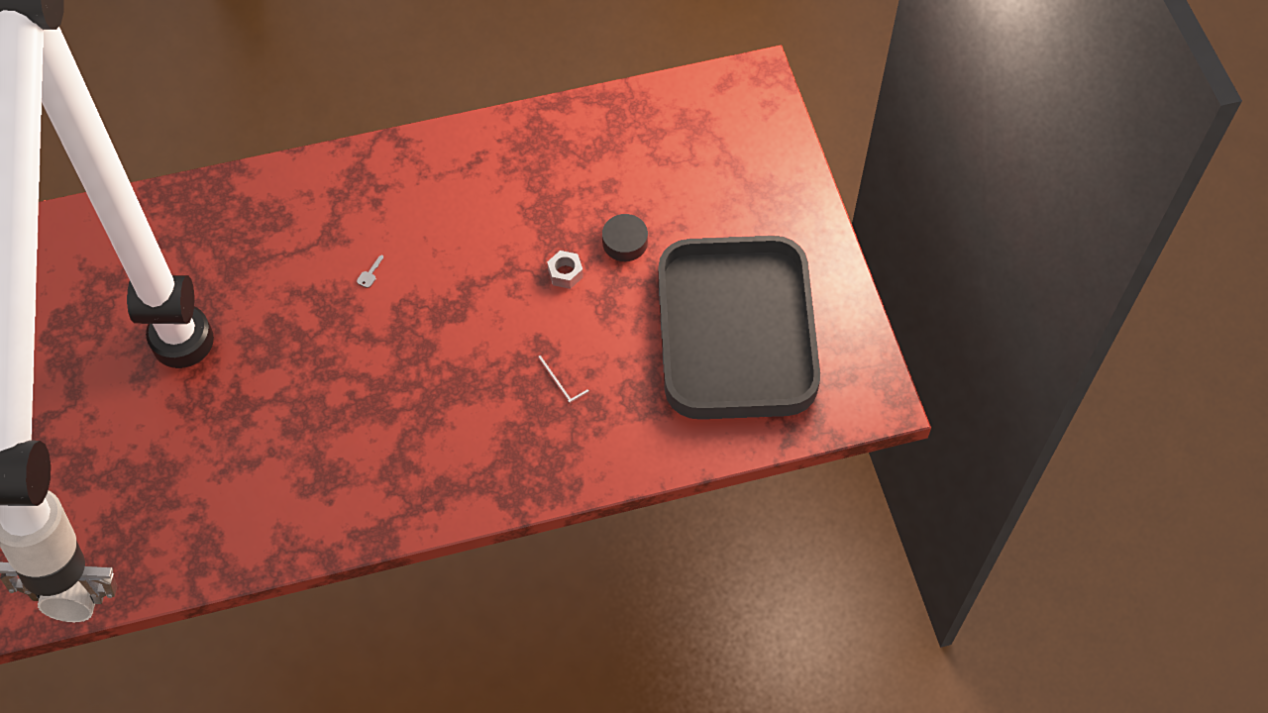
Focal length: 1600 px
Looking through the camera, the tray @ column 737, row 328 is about 1.92 metres away.
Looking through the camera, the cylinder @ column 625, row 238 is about 1.96 metres away.
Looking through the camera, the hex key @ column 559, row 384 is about 1.89 metres away.
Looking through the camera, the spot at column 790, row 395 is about 1.88 metres away.
